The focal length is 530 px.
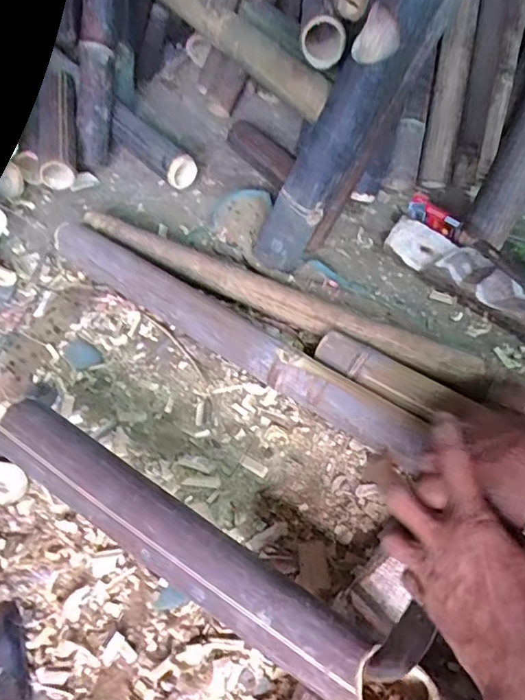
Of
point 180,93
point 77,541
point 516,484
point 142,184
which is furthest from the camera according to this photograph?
point 180,93

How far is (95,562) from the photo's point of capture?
52.8 centimetres

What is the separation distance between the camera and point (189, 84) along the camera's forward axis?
3.923 feet

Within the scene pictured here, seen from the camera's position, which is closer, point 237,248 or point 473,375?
point 473,375

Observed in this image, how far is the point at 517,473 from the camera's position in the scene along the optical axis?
347mm

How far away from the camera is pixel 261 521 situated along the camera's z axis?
0.563 meters

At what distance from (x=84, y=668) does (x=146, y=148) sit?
77.9cm

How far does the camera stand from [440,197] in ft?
3.251

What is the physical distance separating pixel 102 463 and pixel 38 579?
0.145m

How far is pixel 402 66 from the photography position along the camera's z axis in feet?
2.275

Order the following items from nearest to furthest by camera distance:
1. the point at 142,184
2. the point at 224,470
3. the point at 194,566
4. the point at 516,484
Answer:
the point at 516,484 → the point at 194,566 → the point at 224,470 → the point at 142,184

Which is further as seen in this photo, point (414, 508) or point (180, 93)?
point (180, 93)

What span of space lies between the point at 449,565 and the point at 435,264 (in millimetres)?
579

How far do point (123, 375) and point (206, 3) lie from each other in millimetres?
601

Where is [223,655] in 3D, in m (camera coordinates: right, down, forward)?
(-0.036, 0.279, 0.472)

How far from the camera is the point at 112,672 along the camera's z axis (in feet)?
1.500

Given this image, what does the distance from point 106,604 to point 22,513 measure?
0.452 feet

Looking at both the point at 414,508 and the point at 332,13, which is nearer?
the point at 414,508

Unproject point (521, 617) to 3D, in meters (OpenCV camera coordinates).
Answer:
(0.148, 0.153, 0.287)

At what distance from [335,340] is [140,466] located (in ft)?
0.913

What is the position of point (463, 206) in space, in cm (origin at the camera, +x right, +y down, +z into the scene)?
(38.0, -26.9, 99.2)

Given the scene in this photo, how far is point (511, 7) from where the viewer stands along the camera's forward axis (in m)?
0.964

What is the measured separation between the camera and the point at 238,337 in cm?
66.0
